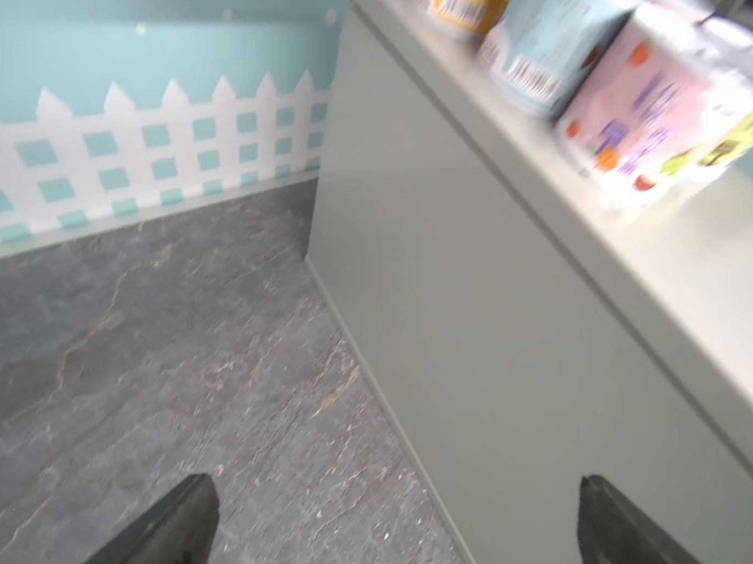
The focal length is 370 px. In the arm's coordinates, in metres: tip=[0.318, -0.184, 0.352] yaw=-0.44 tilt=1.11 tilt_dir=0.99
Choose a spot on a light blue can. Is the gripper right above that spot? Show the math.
Light blue can: at (566, 15)
Where the gripper would land: (293, 555)
Gap right in the picture ≈ 0.082 m
Gap up in the picture ≈ 0.206 m
Picture right, in the arm's axes = (cos(yaw), sin(yaw)) = (cos(-0.44), sin(-0.44)) = (0.905, -0.426)
Picture up, in the arm's axes = (-sin(yaw), cos(yaw)) = (0.426, 0.905)
Move = gap right · picture right + gap up · picture up = 0.082 · (0.905, -0.426) + 0.206 · (0.426, 0.905) = (0.162, 0.151) m
Target = tip + move = (0.318, -0.184) + (0.162, 0.151) = (0.480, -0.033) m
Length of the move = √(0.162² + 0.151²) = 0.221 m
Lined up (within 0.02 m)? 0.221 ≥ 0.02, so no
